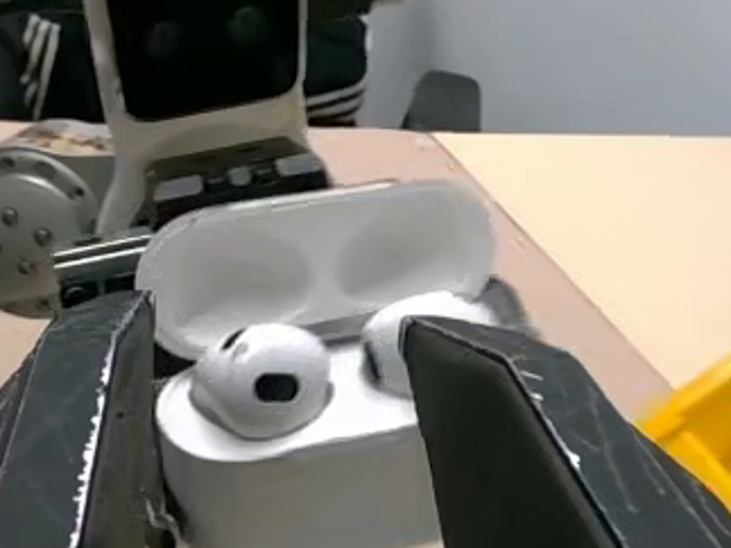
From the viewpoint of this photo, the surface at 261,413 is 5.1 inches away.
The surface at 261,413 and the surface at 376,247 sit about 1.7 inches from each other.
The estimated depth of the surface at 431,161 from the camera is 28.1 inches.
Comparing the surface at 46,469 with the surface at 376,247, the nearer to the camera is the surface at 46,469.
